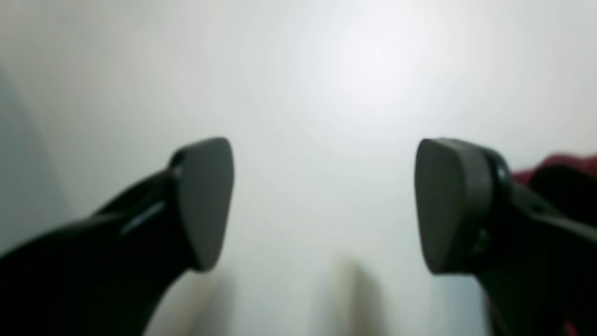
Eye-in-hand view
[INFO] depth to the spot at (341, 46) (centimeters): 20.6
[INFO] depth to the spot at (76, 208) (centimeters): 20.6
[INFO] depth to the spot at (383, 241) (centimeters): 18.1
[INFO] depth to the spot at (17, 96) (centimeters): 22.4
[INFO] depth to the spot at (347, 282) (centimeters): 18.0
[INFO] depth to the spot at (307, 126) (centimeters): 19.9
